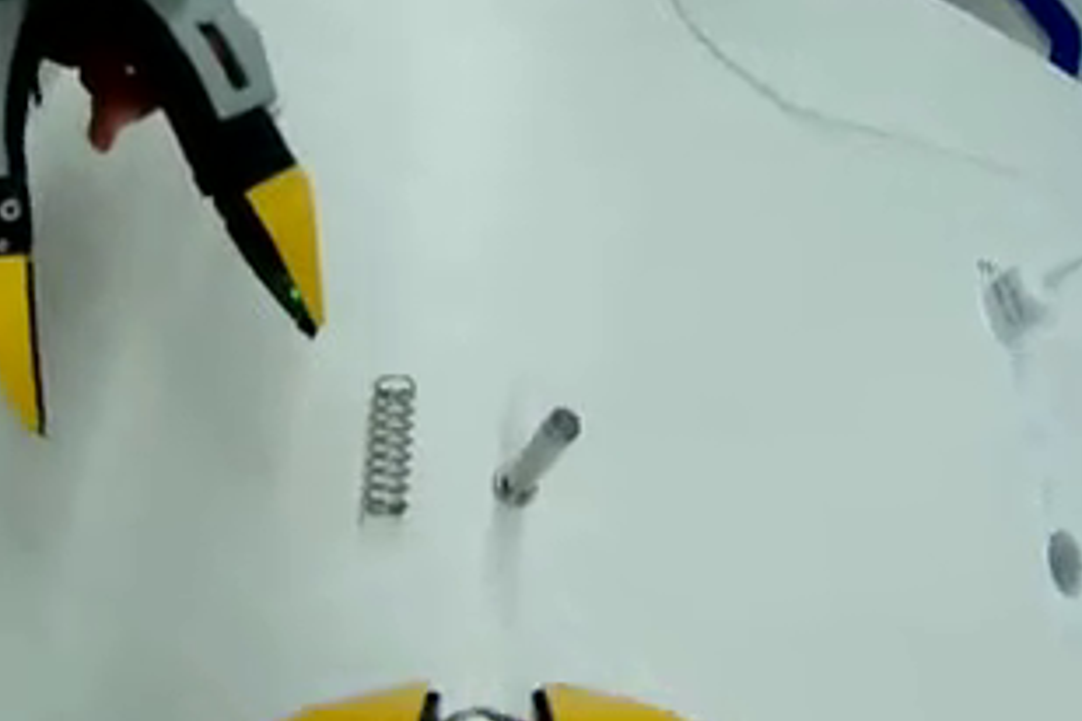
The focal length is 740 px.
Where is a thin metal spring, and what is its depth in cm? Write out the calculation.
Pixel: (386, 474)
Opposite edges: (384, 516), (392, 376)
Size in the image = sqrt((392 - 384)^2 + (516 - 376)^2) = 140 px
Actual size: about 5.3 cm
Distance = focal length * actual size / size in the image = 740 * 5.3 / 140 = 28.0 cm
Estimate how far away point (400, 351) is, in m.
0.30
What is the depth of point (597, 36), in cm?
45.0
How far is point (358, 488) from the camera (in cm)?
26.4
